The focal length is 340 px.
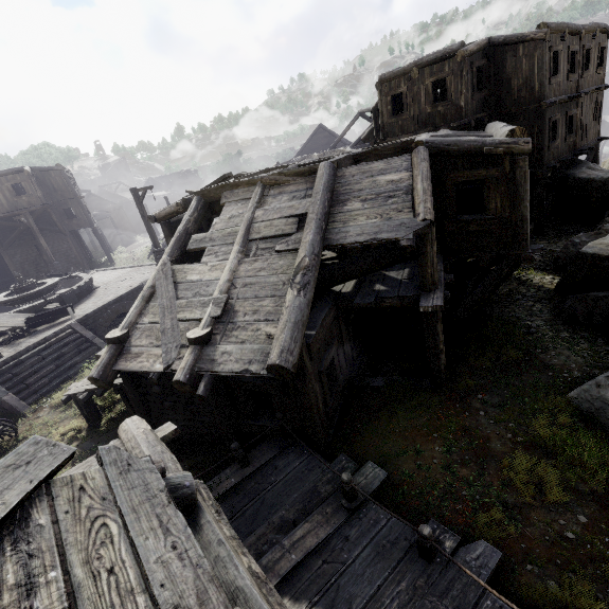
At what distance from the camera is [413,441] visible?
750 centimetres

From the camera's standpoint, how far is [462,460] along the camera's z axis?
6806mm

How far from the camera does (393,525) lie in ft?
18.5

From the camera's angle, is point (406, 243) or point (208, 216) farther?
point (208, 216)

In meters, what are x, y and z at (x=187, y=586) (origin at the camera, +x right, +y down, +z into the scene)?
(-0.77, 1.88, 2.27)

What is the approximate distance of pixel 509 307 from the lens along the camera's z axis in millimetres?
11458

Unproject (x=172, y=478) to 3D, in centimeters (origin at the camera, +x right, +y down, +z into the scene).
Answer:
(-125, 164, 323)

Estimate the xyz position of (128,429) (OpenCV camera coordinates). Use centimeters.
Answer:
(-258, 184, 505)

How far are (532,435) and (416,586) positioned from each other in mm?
4004

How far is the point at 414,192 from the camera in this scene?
7703 mm

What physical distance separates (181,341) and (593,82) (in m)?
24.9

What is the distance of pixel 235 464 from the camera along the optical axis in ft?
24.5

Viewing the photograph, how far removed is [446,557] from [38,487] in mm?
5414

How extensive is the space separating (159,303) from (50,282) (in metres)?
15.1

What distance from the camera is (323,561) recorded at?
5362 mm

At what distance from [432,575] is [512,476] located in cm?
246

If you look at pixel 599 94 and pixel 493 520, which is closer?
pixel 493 520

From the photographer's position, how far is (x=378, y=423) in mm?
8206

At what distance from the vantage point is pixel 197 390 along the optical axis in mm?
6713

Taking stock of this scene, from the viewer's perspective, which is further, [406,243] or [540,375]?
[540,375]

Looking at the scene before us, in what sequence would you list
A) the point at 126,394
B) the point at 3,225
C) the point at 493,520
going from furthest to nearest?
1. the point at 3,225
2. the point at 126,394
3. the point at 493,520

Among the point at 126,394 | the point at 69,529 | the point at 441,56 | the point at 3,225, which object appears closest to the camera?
the point at 69,529

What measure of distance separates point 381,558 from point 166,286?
743cm
